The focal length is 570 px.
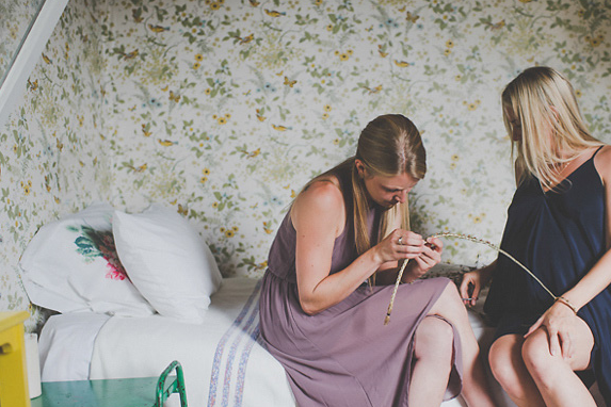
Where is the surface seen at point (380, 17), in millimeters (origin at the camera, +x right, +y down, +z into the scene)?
(325, -808, 2490)

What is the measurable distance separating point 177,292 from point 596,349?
125 cm

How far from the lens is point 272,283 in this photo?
179 cm

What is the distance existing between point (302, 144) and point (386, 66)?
50 centimetres

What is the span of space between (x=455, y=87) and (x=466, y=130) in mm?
191

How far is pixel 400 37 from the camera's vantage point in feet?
8.15

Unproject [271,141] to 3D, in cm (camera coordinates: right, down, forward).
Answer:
(-15, -28, 255)

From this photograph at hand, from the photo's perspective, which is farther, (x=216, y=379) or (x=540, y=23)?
(x=540, y=23)

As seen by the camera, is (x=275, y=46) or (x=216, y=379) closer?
(x=216, y=379)

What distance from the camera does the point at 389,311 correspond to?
1516 millimetres

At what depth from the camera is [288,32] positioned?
252 cm

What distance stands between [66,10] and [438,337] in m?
1.86

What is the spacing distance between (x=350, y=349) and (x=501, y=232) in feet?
3.93

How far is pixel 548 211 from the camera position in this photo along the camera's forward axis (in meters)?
1.65

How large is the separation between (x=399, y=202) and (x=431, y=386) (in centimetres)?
53

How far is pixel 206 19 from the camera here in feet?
8.39

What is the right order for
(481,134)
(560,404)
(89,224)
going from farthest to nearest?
(481,134) → (89,224) → (560,404)

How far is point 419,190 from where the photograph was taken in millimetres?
2513

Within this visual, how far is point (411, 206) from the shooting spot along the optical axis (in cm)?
252

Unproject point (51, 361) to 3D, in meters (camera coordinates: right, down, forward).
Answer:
(-0.75, 0.47, 1.70)

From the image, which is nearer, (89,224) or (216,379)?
(216,379)

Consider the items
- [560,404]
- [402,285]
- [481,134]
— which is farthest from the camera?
[481,134]

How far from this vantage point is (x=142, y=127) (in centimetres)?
261
